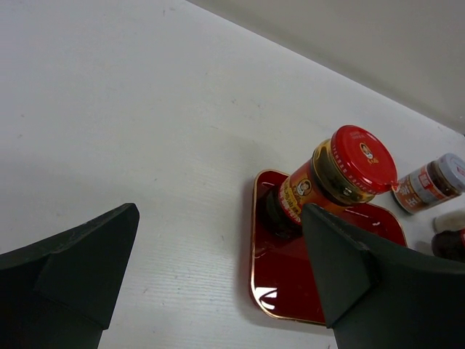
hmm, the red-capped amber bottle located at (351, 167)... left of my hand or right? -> right
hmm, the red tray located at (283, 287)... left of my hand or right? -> right
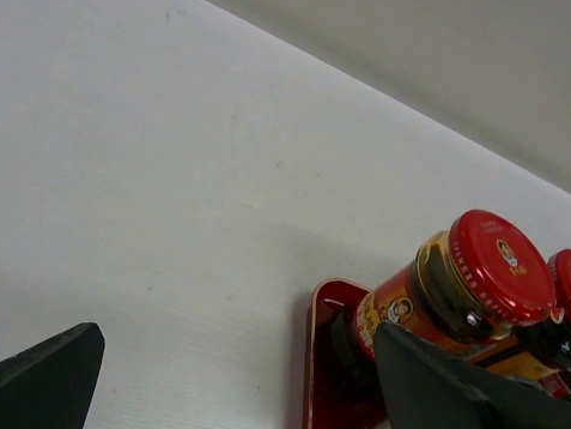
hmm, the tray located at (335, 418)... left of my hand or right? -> right
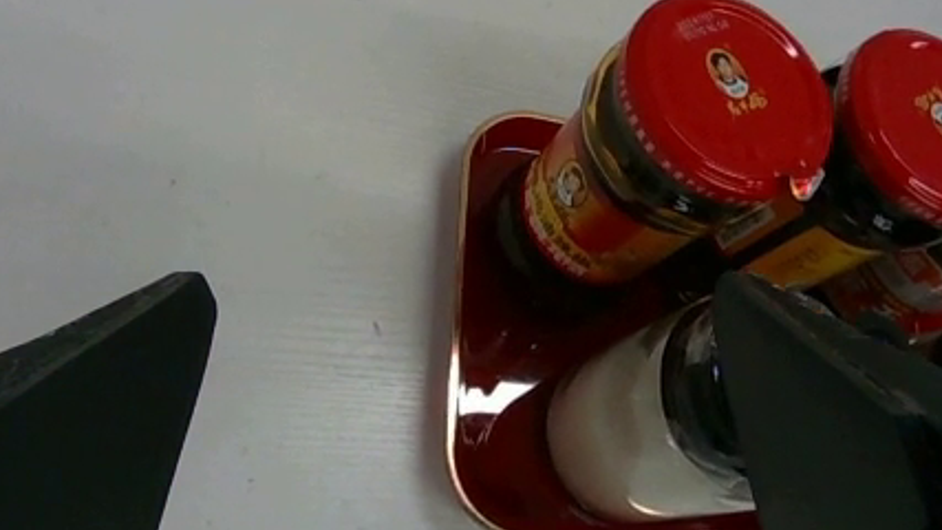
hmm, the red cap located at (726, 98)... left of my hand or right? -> right
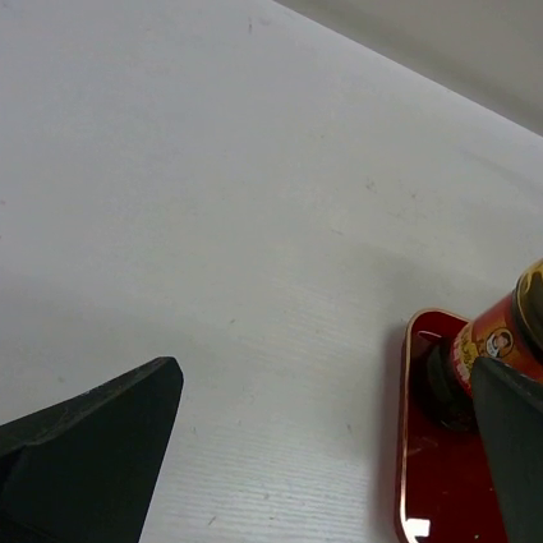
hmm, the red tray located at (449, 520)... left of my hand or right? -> right
